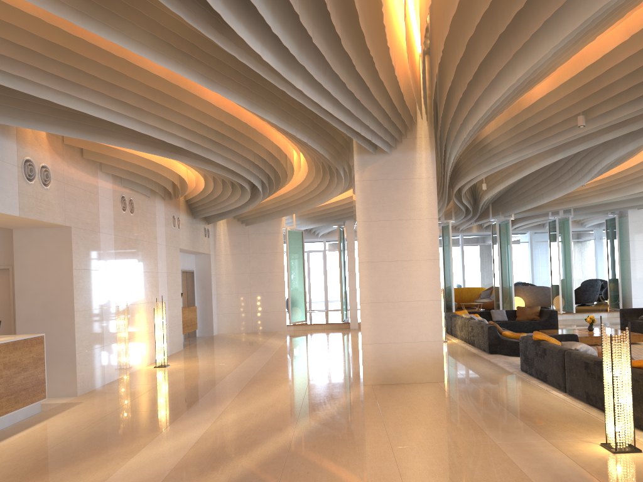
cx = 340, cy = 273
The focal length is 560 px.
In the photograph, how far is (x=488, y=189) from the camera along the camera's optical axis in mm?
13452

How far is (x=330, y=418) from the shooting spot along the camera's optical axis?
21.4ft

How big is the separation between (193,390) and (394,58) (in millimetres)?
5679

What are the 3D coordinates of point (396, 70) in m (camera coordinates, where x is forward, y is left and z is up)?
(6.34, -0.63, 2.31)

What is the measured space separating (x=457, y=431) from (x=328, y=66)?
4.02m

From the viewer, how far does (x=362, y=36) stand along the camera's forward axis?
5.95 meters

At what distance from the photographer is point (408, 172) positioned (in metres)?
8.53

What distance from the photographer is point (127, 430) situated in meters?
6.38

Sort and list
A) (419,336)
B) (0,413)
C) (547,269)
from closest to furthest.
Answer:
(0,413) → (419,336) → (547,269)

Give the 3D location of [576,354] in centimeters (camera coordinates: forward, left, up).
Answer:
(695, -294, -101)

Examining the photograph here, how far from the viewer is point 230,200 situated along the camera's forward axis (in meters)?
13.5

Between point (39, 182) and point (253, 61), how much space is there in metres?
4.41

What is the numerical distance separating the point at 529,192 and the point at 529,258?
440 inches

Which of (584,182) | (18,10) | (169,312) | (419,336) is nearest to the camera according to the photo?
(18,10)

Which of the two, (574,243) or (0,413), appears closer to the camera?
(0,413)

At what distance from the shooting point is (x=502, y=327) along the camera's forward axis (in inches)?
575

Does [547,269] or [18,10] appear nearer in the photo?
[18,10]

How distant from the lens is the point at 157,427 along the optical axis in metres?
6.47

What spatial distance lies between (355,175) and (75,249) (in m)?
4.48

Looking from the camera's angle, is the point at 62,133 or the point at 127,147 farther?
the point at 127,147

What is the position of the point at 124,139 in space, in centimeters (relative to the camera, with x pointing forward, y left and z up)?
(739, 287, 177)

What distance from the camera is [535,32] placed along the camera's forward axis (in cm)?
496

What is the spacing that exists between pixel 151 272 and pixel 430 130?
6866 millimetres
